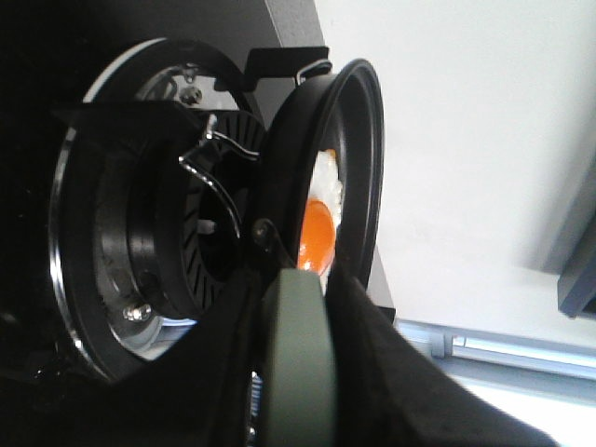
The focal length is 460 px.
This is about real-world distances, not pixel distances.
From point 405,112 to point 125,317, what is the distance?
404 millimetres

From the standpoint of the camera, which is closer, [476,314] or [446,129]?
[446,129]

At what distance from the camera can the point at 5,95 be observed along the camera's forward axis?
154 mm

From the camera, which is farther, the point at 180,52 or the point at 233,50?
the point at 233,50

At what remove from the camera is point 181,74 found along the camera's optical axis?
22.0cm

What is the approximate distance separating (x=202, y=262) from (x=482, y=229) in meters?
0.57

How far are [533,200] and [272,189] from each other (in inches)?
20.75

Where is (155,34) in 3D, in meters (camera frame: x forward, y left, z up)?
(0.223, 0.070, 0.081)

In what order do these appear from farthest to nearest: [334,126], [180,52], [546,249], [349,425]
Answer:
[546,249] → [334,126] → [180,52] → [349,425]

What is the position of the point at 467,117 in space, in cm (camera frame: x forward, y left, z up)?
(49.8, -18.2, 9.2)

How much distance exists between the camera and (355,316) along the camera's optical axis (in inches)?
3.78

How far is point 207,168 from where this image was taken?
17.1 cm

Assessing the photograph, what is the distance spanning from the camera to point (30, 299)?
0.551 ft

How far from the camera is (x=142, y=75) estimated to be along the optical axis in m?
0.19

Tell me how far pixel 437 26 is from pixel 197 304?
33.4 centimetres

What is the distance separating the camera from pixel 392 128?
550 millimetres

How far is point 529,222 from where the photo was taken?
634 mm

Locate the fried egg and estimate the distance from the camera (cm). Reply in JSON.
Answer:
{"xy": [320, 223], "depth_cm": 22.9}
